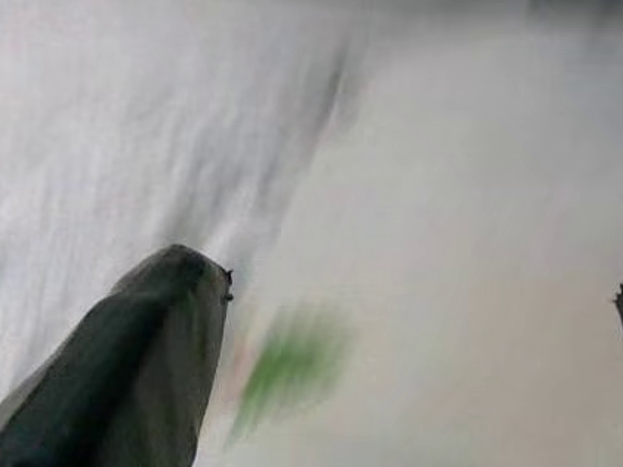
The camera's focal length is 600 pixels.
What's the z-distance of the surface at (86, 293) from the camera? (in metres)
0.415m.
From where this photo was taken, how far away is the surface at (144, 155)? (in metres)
0.578m.
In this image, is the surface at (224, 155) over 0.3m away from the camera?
Yes.
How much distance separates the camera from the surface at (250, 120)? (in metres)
0.649m.
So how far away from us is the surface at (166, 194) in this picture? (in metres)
0.524m.
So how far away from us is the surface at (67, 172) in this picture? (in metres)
0.546m.
